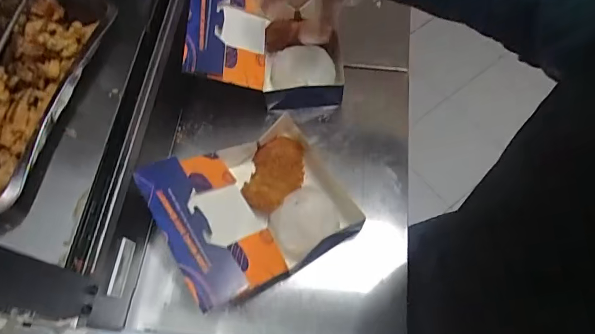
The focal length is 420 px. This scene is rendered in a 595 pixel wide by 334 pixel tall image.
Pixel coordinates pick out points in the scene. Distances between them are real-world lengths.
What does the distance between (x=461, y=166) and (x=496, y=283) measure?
7.18 inches

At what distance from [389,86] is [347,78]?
7.4cm

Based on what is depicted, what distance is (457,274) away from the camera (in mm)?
562

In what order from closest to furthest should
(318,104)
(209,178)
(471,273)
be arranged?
(209,178) < (471,273) < (318,104)

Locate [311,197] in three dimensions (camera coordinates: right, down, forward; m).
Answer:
(0.017, 0.038, 0.514)

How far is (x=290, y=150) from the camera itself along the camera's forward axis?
0.575m

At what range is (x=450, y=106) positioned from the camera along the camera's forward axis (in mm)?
616

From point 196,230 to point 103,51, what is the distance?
251mm

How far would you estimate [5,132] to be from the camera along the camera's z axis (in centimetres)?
41.9

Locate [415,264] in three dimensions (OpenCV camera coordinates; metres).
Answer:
(0.162, 0.134, 0.577)

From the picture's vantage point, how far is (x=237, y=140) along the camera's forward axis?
0.623 metres

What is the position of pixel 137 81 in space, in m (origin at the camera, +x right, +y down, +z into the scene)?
(-0.193, -0.103, 0.509)

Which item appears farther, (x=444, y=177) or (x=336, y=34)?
(x=444, y=177)

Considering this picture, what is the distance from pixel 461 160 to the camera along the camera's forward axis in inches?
25.57

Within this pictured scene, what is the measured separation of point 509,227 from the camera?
1.800ft

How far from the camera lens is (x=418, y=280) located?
0.573 metres

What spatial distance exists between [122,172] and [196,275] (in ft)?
0.443

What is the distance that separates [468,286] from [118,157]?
46.6 centimetres

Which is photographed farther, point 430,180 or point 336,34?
point 430,180

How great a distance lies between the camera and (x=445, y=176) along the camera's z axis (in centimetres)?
65.4

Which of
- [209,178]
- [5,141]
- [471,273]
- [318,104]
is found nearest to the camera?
[5,141]

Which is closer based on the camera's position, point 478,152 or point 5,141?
point 5,141

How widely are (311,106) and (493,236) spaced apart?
11.90 inches
